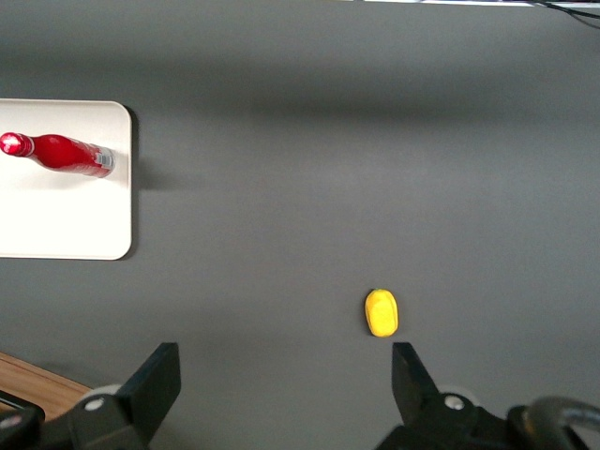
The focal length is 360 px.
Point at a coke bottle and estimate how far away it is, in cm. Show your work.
Position in the image: (61, 154)
Opposite edges: (53, 170), (60, 136)
Size in pixels = sqrt((60 - 53)^2 + (170 - 136)^2) = 35 px
Real size ≈ 4.7 cm
Depth = focal length * real size / size in pixels = 360 * 4.7 / 35 = 48.3 cm
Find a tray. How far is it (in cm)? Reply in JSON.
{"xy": [69, 216], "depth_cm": 61.0}
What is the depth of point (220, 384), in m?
0.629
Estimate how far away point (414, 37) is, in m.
0.598
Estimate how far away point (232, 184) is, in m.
0.609
